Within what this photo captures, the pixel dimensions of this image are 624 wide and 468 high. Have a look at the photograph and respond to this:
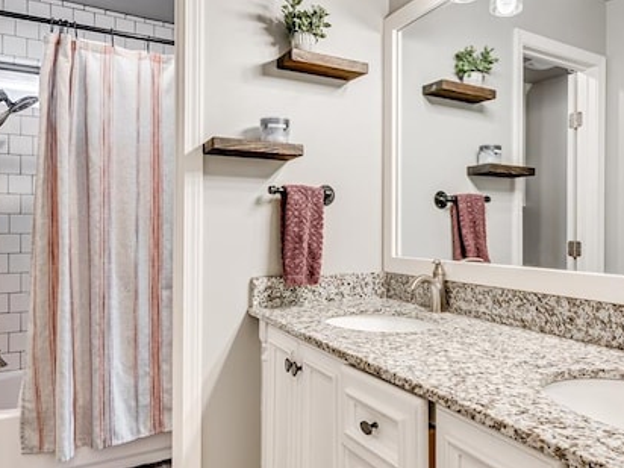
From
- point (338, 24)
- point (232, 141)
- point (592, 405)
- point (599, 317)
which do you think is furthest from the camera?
point (338, 24)

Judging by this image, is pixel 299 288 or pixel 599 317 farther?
pixel 299 288

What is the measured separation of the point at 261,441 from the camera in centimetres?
181

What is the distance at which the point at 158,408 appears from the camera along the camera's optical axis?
258cm

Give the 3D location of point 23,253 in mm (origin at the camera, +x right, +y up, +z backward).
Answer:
(-1638, -107, -3121)

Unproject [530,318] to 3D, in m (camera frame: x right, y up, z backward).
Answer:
(0.64, -0.25, -1.42)

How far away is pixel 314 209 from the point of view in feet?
5.99

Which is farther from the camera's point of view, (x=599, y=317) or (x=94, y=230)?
(x=94, y=230)

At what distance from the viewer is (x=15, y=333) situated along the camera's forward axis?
10.2ft

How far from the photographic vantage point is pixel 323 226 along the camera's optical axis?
6.23ft

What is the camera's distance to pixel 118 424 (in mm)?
2485

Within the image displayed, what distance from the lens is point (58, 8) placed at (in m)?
3.18

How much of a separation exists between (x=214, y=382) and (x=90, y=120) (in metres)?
1.41

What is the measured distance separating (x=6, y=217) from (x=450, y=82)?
2610 millimetres

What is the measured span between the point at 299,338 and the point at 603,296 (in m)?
0.81

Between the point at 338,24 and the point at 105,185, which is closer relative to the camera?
the point at 338,24

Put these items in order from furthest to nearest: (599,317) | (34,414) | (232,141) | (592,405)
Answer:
(34,414) > (232,141) > (599,317) > (592,405)

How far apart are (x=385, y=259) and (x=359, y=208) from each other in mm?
238

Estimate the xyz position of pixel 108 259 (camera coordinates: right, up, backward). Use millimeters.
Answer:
(-936, -116, -2489)

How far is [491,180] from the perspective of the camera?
1.63 m

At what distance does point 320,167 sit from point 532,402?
50.4 inches

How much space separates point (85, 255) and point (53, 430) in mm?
774

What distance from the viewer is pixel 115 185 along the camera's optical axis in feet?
8.16
